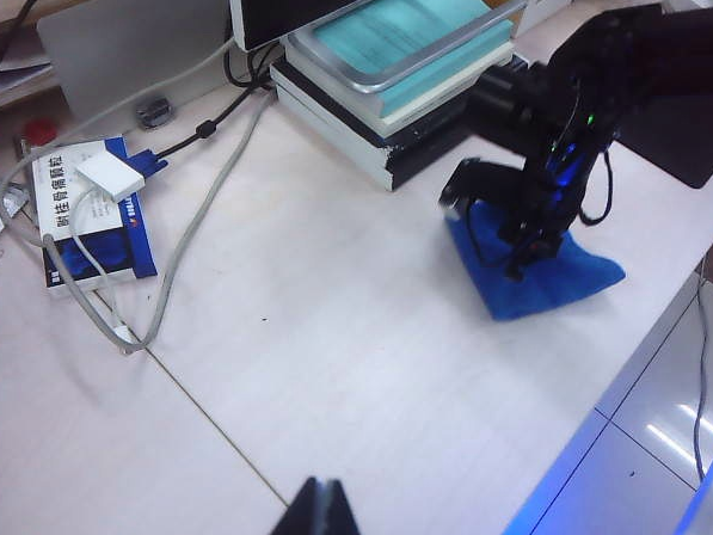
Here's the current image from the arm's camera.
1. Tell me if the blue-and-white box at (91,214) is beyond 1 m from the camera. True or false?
false
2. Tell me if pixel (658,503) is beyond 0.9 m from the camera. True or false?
true
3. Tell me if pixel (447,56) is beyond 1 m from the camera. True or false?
false
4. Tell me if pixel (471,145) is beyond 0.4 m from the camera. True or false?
true
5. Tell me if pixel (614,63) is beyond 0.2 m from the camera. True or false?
true
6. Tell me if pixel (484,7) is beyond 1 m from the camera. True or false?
false
